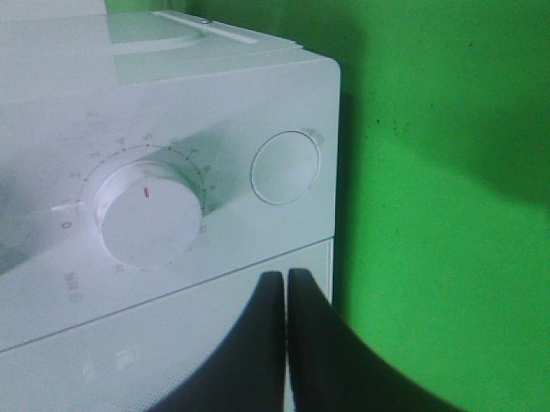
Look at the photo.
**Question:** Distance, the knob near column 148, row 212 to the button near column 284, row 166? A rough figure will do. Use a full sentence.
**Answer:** A straight line from the knob near column 148, row 212 to the button near column 284, row 166 would be 6 cm long.

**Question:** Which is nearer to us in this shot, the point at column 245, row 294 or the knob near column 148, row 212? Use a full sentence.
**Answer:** Of the two, the point at column 245, row 294 and the knob near column 148, row 212, the one nearest the camera is the knob near column 148, row 212.

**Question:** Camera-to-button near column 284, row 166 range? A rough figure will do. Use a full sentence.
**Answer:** The button near column 284, row 166 lies at roughly 19 cm from the camera.

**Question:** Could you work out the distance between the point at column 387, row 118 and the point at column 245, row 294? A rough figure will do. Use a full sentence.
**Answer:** The point at column 387, row 118 and the point at column 245, row 294 are 11 cm apart.

